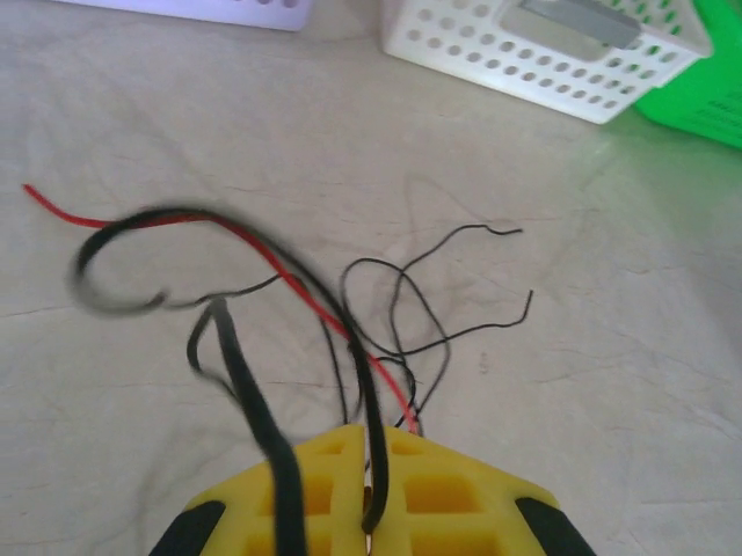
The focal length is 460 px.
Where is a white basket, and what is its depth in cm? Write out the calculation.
Location: (490, 43)
Opposite edges: (409, 61), (695, 61)
Span in pixels = 695 - 409 = 286 px
True span ≈ 18.1 cm
Distance = focal length × true span / span in pixels = 460 × 18.1 / 286 = 29.1 cm
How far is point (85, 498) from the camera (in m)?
0.159
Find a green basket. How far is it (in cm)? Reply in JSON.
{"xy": [699, 103], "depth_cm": 35.0}
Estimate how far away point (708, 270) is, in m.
0.336
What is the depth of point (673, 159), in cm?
37.8
